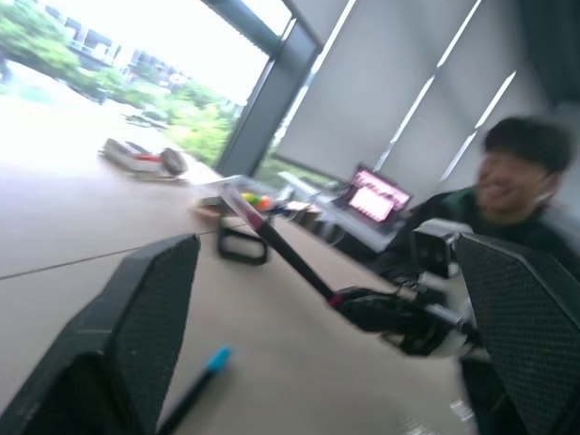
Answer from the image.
**Question:** is the camera less than 40 mm away from point column 168, row 334
(Y/N)
**Answer:** N.

**Question:** Please verify whether the lens is less than 40 mm from point column 522, row 307. (Y/N)
**Answer:** N.

**Question:** I'd like the distance from the camera to point column 110, row 298. (Unit: mm)
**Answer:** Approx. 65 mm.

**Question:** What is the distance between the camera and point column 337, row 263, in mm?
**Answer:** Approx. 835 mm.

**Question:** I'm wondering how far point column 119, row 162 is from point column 522, row 307. (Unit: mm)
**Answer:** Approx. 572 mm.

**Question:** How far off is point column 119, row 162 from whoever took this picture, in mm?
**Answer:** Approx. 550 mm.

**Question:** Report the depth value at point column 533, row 269. (Unit: mm)
**Answer:** Approx. 71 mm.

